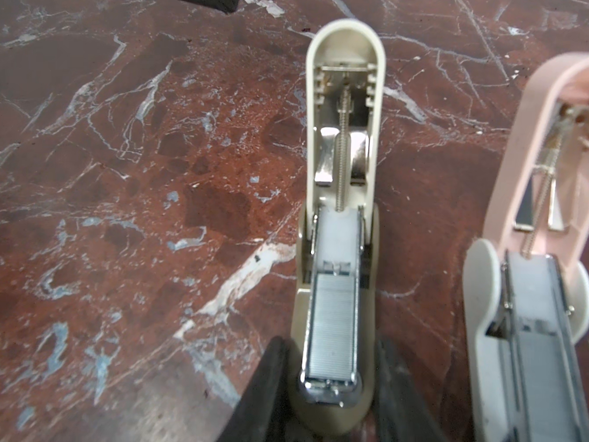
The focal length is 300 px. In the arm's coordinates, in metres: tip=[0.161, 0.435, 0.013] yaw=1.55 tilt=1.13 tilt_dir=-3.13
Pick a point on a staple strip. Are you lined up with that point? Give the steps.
Staple strip: at (333, 327)
Spot straight below the gripper: (322, 351)
Offset right in the image ≈ 0.004 m
Offset up in the image ≈ 0.003 m
Image right, in the arm's axes = (cos(yaw), sin(yaw)) = (cos(1.55), sin(1.55)) = (0.021, 1.000)
Image up, in the arm's axes = (-sin(yaw), cos(yaw)) = (-1.000, 0.021)
Move = offset right * image right + offset up * image up = 0.004 * (0.021, 1.000) + 0.003 * (-1.000, 0.021) = (-0.003, 0.004) m
Goal = tip + move = (0.161, 0.435) + (-0.003, 0.004) = (0.158, 0.439) m
Length of the move = sqrt((-0.003)^2 + 0.004^2) = 0.005 m
Lined up (within 0.02 m)? 0.005 < 0.02, so yes
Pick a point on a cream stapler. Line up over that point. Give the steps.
Cream stapler: at (340, 235)
Spot straight below the gripper: (322, 351)
Offset right in the image ≈ 0.007 m
Offset up in the image ≈ 0.028 m
Image right, in the arm's axes = (cos(yaw), sin(yaw)) = (cos(1.55), sin(1.55)) = (0.021, 1.000)
Image up, in the arm's axes = (-sin(yaw), cos(yaw)) = (-1.000, 0.021)
Move = offset right * image right + offset up * image up = 0.007 * (0.021, 1.000) + 0.028 * (-1.000, 0.021) = (-0.028, 0.008) m
Goal = tip + move = (0.161, 0.435) + (-0.028, 0.008) = (0.133, 0.443) m
Length of the move = sqrt((-0.028)^2 + 0.008^2) = 0.029 m
Already lined up (within 0.02 m)? 0.029 >= 0.02, so no
